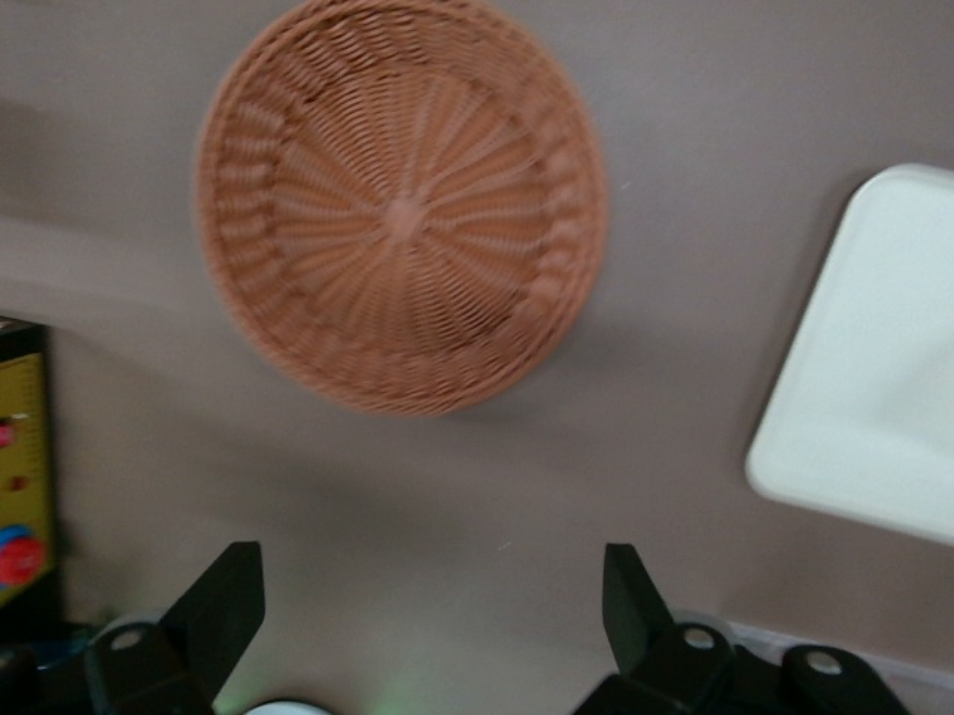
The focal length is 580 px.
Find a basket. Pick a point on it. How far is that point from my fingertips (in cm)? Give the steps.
Where the fingertips would meet: pixel (438, 550), depth ≈ 16.3 cm
Basket: pixel (403, 200), depth ≈ 43.9 cm
Ahead = object depth − fingertip depth = 43.9 − 16.3 = 27.6 cm
Right of the fingertips ≈ -4.7 cm
Down from the fingertips ≈ -17.8 cm
Total distance = √(ahead² + right² + down²) = √(27.6² + (-4.7)² + (-17.8)²) = 33.2 cm
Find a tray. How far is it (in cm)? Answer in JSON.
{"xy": [872, 388], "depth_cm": 45.1}
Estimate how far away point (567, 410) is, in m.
0.49
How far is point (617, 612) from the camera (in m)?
0.13
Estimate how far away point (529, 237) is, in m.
0.44
